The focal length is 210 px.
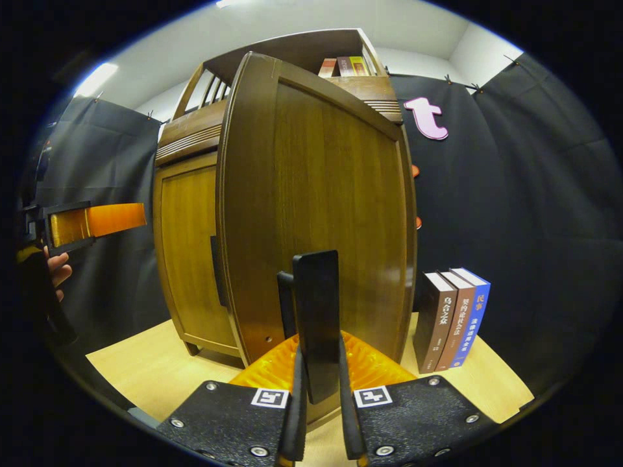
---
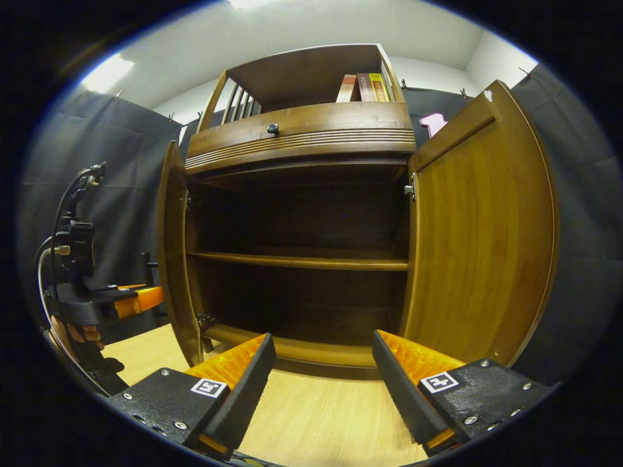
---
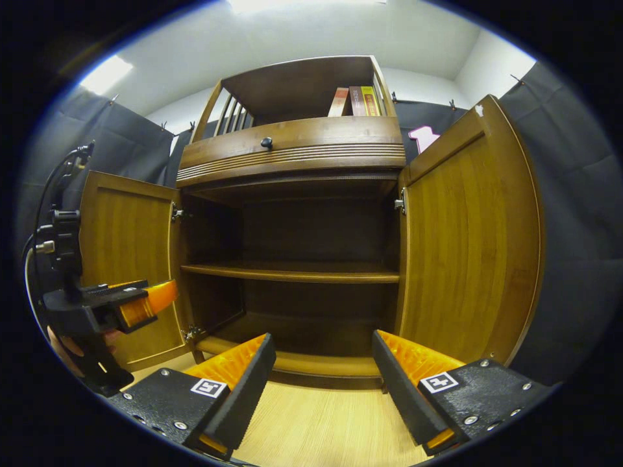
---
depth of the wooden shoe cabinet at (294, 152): 0.40 meters
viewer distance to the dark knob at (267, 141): 0.40 meters
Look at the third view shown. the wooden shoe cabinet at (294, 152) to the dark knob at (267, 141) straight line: 0.07 meters
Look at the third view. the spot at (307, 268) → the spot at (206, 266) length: 0.27 meters
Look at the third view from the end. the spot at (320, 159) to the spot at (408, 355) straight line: 0.61 meters
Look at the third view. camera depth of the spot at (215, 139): 0.45 meters
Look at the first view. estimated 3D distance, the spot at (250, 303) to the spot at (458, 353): 0.51 meters
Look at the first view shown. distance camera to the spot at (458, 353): 0.32 meters
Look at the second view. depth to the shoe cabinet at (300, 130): 0.39 meters
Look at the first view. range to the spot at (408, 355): 0.45 meters
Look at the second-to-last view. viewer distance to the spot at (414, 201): 0.32 meters
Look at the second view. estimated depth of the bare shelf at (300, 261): 0.43 meters
